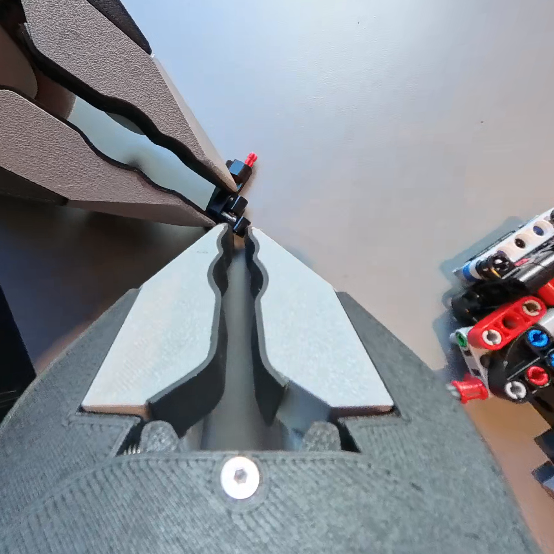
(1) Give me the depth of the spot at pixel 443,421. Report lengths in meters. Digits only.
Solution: 0.07
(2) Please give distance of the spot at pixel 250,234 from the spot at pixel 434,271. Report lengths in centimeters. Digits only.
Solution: 8
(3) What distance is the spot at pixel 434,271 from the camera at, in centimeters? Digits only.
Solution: 15
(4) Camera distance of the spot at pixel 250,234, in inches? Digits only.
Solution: 5
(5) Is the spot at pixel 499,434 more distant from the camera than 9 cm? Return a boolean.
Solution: true
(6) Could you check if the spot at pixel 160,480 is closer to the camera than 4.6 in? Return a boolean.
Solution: true
